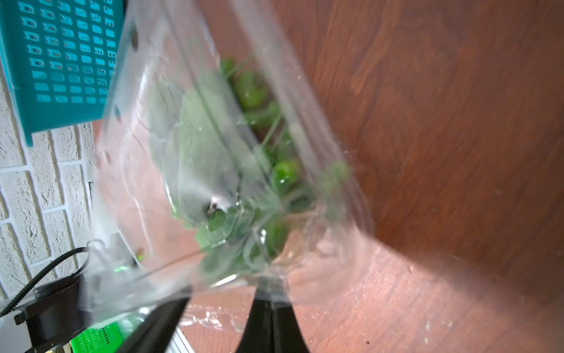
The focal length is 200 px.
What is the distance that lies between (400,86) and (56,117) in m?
0.331

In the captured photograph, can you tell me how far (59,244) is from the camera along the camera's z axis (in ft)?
1.817

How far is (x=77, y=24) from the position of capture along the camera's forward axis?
0.682ft

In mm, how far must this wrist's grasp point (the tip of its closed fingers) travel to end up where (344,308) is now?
56

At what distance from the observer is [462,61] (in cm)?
7.4

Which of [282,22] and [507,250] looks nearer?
[507,250]

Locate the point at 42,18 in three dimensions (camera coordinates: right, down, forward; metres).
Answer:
(-0.224, -0.141, 0.190)

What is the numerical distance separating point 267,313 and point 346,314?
0.255 ft

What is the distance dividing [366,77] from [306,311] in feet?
0.472

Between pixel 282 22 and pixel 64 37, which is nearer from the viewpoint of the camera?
pixel 282 22

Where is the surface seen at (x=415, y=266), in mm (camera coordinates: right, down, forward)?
(67, 41, 95)

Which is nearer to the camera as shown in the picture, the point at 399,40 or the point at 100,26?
the point at 399,40

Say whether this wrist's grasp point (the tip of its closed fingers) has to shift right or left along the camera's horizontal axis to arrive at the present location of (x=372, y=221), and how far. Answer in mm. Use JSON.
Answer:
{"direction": "right", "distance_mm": 50}

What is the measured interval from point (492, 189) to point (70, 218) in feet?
2.670

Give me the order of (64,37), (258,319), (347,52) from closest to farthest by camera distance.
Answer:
(258,319)
(347,52)
(64,37)

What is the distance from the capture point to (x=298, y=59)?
11.3 cm

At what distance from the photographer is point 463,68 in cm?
7.4

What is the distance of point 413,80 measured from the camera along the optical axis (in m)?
0.083

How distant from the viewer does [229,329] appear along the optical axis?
0.212 metres

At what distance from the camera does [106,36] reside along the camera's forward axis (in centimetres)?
22.7

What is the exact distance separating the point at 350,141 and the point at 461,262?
6.8cm

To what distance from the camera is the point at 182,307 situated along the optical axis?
0.284 feet

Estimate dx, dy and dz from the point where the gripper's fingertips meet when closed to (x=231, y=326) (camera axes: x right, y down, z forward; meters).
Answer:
(-0.047, 0.098, 0.113)

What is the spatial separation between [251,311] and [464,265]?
90 mm

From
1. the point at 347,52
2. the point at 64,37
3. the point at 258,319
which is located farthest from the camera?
the point at 64,37

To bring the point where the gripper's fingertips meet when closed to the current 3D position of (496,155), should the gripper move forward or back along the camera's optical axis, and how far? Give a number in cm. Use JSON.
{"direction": "back", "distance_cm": 2.3}

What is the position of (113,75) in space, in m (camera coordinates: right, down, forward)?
(-0.200, -0.115, 0.244)
